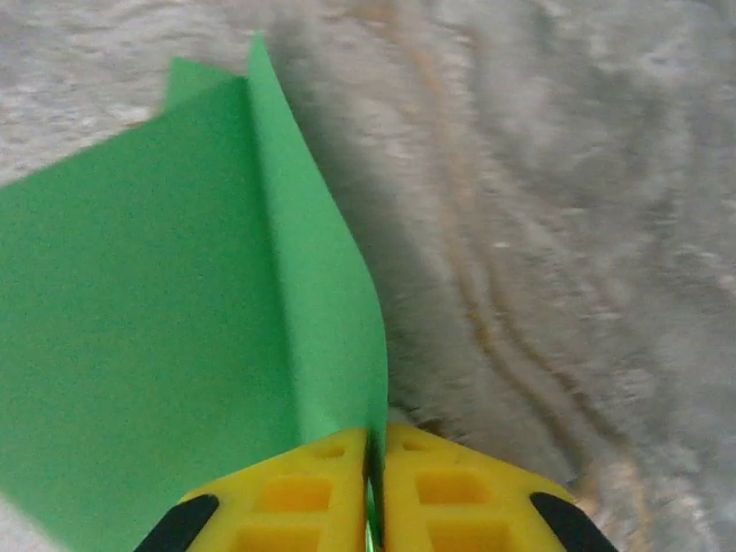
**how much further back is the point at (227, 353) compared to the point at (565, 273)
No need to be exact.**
Approximately 3 centimeters.

